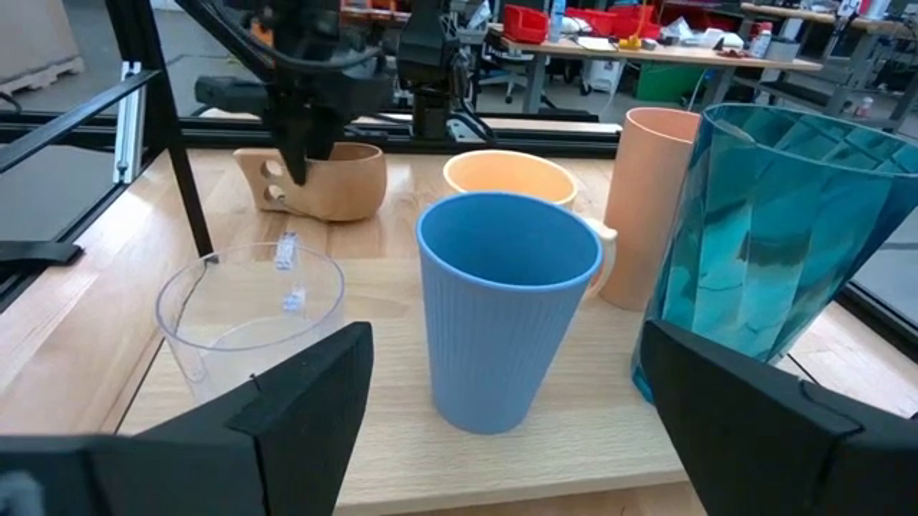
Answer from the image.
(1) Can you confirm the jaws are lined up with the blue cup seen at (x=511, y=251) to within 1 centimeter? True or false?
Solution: false
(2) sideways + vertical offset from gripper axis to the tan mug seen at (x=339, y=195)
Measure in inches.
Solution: left: 5.3 inches, down: 1.9 inches
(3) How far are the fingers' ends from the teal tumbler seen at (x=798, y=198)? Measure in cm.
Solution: 14.0 centimeters
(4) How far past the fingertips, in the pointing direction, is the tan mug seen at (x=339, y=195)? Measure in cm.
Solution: 36.1 centimeters
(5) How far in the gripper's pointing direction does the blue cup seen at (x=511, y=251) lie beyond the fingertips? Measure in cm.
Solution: 13.8 centimeters
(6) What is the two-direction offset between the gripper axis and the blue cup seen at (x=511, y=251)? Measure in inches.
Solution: right: 0.6 inches, down: 1.1 inches
